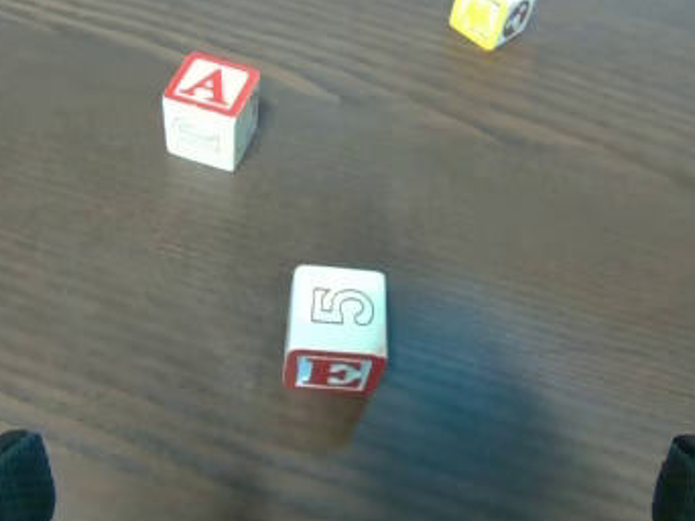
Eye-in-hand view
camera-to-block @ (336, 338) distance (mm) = 198
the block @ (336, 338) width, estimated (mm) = 29
